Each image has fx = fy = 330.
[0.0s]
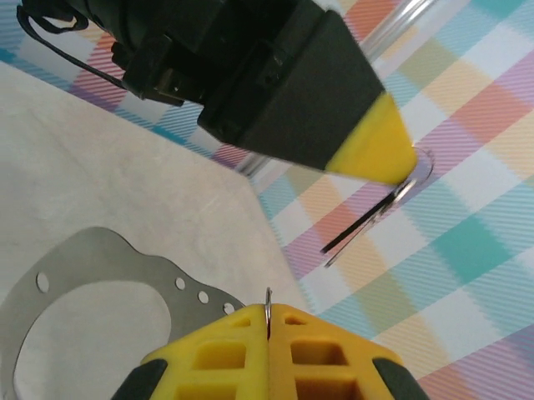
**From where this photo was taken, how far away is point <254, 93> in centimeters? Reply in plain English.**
Point <254, 93> has a depth from the camera of 12.4 centimetres.

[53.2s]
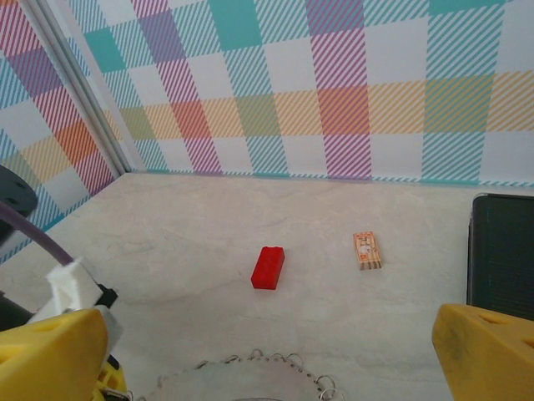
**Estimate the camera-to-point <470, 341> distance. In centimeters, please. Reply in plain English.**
Point <470, 341> sits 7.8 centimetres from the camera.

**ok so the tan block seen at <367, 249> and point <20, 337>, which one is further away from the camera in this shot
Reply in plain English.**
Between point <20, 337> and the tan block seen at <367, 249>, the one that lies farther from the camera is the tan block seen at <367, 249>.

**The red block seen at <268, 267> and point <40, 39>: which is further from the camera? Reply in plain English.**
Given the red block seen at <268, 267> and point <40, 39>, the farther one from the lens is point <40, 39>.

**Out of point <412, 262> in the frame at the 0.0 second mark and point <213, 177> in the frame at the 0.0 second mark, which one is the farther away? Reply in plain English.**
From the camera's viewpoint, the farther of point <412, 262> in the frame at the 0.0 second mark and point <213, 177> in the frame at the 0.0 second mark is point <213, 177> in the frame at the 0.0 second mark.

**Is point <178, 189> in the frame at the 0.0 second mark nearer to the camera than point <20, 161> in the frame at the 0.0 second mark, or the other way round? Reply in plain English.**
Measured from the camera, the closer of point <20, 161> in the frame at the 0.0 second mark and point <178, 189> in the frame at the 0.0 second mark is point <20, 161> in the frame at the 0.0 second mark.

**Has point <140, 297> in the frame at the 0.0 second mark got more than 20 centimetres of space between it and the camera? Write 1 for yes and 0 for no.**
1

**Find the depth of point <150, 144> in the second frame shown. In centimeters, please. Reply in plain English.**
The distance between the lens and point <150, 144> in the second frame shown is 85.5 centimetres.

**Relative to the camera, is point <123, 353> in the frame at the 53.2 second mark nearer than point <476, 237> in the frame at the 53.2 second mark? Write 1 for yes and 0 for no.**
0

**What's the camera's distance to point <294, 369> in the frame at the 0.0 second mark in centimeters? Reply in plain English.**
Looking through the camera, point <294, 369> in the frame at the 0.0 second mark is about 6.2 centimetres away.

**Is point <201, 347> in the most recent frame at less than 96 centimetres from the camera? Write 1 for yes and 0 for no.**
1

